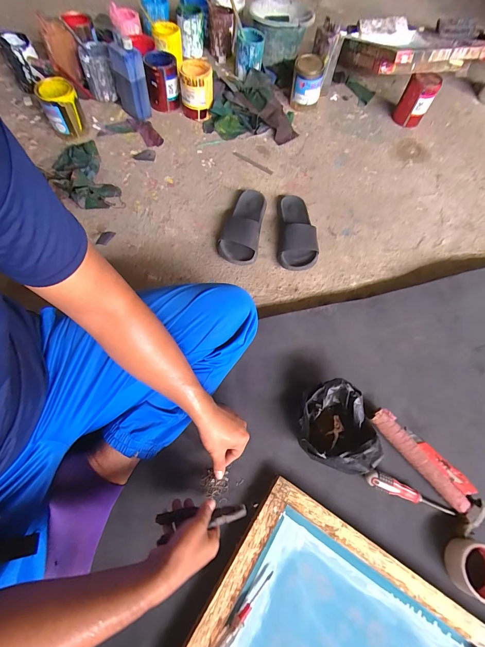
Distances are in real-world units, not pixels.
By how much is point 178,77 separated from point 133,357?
948 mm

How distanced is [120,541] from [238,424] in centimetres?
28.7

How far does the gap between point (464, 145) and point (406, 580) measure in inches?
51.55

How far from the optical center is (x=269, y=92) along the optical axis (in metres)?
1.024

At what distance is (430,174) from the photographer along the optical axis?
3.288 feet

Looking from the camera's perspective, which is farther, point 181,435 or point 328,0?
point 328,0

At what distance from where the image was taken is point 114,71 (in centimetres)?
87.8

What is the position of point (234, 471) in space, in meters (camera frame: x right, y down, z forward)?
(-0.017, 0.297, 0.590)

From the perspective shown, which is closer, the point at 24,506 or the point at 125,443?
the point at 24,506

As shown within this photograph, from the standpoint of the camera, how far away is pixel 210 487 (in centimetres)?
57.4

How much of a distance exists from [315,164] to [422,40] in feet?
2.237

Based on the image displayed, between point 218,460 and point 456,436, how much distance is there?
1.746 feet

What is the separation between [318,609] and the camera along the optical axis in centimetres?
50.6

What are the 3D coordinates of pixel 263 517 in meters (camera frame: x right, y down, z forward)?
(0.038, 0.352, 0.533)

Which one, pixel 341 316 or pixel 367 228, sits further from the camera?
pixel 367 228

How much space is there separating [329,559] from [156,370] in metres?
0.472

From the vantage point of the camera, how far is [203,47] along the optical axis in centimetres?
108.3

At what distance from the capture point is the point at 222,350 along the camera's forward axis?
0.541m

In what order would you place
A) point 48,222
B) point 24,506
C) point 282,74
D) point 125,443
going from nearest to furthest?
1. point 48,222
2. point 24,506
3. point 125,443
4. point 282,74

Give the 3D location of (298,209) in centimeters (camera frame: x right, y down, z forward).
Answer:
(16.8, -34.1, 88.4)

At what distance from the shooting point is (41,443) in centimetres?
44.6

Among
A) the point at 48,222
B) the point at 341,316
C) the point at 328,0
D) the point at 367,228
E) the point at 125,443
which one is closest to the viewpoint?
the point at 48,222

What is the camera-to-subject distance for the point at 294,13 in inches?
41.58
